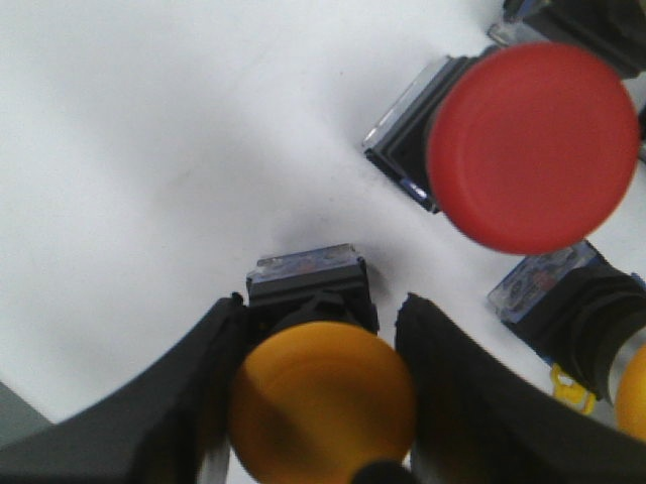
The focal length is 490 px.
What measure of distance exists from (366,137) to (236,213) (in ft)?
0.161

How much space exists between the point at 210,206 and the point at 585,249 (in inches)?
4.61

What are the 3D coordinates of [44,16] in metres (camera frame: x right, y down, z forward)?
(-0.082, -0.060, 0.147)

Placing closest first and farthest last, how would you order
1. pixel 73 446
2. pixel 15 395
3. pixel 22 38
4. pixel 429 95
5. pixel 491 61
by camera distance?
pixel 73 446, pixel 491 61, pixel 429 95, pixel 22 38, pixel 15 395

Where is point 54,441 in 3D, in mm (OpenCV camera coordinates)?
(-34, 28, 63)

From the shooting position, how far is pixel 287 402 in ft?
0.318

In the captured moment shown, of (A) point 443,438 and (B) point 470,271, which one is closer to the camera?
(A) point 443,438

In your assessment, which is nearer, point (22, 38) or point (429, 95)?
point (429, 95)

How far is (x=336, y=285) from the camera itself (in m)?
0.134

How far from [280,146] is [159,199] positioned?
0.139 ft

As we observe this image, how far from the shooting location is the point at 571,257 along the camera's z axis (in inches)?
6.04

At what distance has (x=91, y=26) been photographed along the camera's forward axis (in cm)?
14.8

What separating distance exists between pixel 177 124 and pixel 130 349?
0.255 ft

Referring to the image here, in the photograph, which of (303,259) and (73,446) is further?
(303,259)

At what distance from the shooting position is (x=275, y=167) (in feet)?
0.526

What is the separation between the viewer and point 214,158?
6.24 inches

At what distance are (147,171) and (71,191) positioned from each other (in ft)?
0.081

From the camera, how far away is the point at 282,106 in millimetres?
156

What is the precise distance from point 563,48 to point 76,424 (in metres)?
0.096

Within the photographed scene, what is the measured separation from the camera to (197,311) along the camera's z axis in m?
0.168

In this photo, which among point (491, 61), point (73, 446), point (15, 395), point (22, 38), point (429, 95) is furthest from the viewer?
point (15, 395)

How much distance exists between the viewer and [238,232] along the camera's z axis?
0.164 metres

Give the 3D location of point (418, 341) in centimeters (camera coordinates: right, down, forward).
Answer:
(2.1, 2.7, 11.0)
